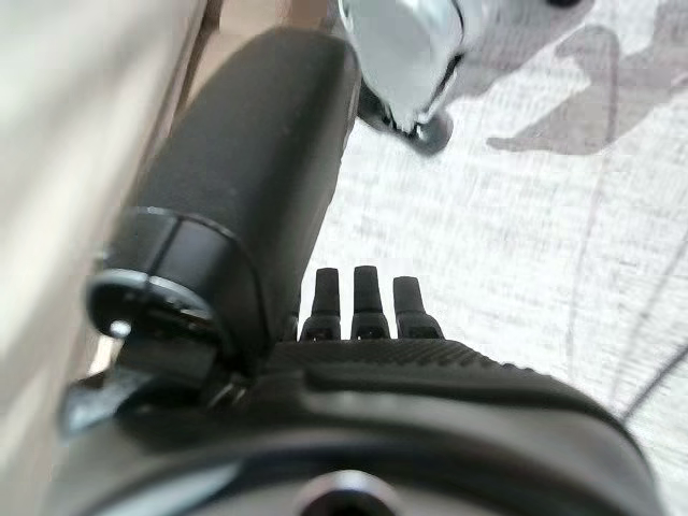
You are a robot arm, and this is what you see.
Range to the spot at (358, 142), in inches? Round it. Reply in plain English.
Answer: The spot at (358, 142) is at a depth of 22 inches.
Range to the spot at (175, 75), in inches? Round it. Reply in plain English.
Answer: The spot at (175, 75) is at a depth of 13 inches.
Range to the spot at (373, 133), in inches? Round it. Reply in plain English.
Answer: The spot at (373, 133) is at a depth of 22 inches.
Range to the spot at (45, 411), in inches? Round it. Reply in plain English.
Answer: The spot at (45, 411) is at a depth of 14 inches.
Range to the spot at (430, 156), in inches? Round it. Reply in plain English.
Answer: The spot at (430, 156) is at a depth of 21 inches.
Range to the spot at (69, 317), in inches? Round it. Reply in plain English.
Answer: The spot at (69, 317) is at a depth of 13 inches.
